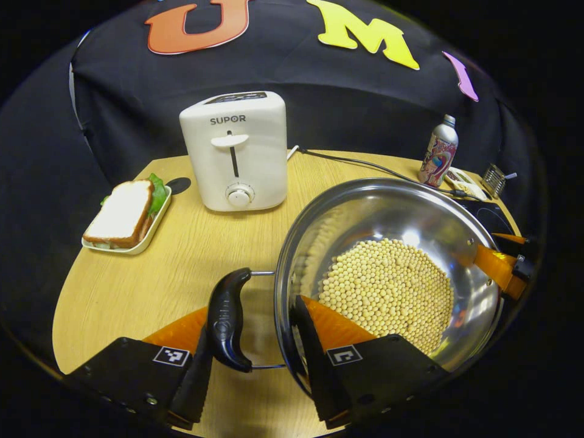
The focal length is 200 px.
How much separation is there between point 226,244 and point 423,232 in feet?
0.83

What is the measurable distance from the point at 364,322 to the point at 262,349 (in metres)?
0.10

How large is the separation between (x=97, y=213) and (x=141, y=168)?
0.22 meters

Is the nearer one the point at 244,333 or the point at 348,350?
the point at 348,350

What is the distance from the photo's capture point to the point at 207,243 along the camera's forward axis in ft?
0.70

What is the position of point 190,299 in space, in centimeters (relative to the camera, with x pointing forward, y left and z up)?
(15.8, 9.7, -9.1)

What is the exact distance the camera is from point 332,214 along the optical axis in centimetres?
18.5

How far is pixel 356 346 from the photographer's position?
73 mm

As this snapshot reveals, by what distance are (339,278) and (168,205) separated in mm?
265

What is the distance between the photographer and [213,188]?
8.61 inches

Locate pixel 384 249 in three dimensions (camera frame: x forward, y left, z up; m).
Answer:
(0.215, -0.114, -0.040)

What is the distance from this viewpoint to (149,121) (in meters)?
0.34

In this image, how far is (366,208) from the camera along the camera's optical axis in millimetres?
205

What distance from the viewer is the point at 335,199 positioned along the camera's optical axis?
18.1 cm

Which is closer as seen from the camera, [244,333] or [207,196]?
[244,333]

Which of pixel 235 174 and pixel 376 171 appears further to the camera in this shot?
pixel 376 171

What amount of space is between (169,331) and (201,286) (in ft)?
0.31

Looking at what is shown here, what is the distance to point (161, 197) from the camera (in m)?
0.24

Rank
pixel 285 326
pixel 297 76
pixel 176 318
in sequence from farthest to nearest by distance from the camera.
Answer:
pixel 297 76 > pixel 176 318 > pixel 285 326

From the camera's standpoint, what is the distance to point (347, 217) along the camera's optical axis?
20.0 centimetres

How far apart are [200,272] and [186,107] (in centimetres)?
44.5

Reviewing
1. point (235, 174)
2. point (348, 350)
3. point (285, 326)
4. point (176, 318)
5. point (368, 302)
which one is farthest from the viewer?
point (235, 174)

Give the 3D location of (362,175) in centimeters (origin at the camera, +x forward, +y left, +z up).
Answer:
(34.2, -13.4, 9.2)
